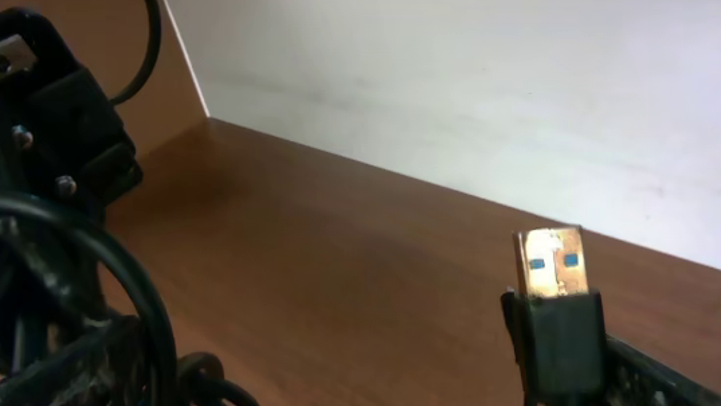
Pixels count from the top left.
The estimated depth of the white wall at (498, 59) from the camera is 22.6 inches.
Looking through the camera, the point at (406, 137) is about 29.7 inches away.
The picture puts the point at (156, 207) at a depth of 32.9 inches.
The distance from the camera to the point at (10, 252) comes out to 3.8 inches.
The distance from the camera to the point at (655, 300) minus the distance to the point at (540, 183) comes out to -4.1 inches.
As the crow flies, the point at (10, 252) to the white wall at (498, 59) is 22.8 inches.
